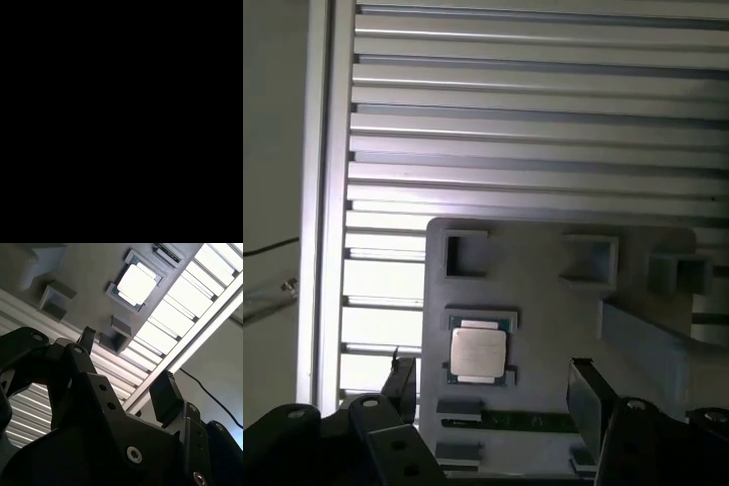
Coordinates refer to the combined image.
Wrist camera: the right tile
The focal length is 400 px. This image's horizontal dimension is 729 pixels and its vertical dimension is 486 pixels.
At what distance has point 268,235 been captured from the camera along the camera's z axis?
1145 millimetres

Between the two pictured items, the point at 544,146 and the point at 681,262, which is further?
the point at 544,146

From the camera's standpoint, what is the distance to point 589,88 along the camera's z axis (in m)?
0.329

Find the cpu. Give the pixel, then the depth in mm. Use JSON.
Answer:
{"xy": [478, 352], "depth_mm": 309}

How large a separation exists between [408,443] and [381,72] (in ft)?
1.005

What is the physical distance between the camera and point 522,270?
32.3 centimetres

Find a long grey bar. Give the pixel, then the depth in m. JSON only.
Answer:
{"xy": [665, 343], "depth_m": 0.213}

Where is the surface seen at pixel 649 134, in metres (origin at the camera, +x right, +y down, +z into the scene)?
(0.132, -0.087, 0.332)

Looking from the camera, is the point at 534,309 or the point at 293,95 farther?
the point at 293,95

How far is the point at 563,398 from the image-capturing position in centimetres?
32.9

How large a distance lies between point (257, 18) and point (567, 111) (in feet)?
3.988

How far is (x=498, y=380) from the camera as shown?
0.314m

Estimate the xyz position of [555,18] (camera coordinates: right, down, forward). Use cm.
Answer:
(5.5, -18.1, 32.6)

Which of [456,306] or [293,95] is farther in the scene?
[293,95]

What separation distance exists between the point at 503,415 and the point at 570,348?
76mm

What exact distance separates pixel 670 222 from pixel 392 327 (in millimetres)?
244

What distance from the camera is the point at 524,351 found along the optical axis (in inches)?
12.82

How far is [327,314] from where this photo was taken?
0.324 metres

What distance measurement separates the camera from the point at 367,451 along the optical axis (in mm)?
83
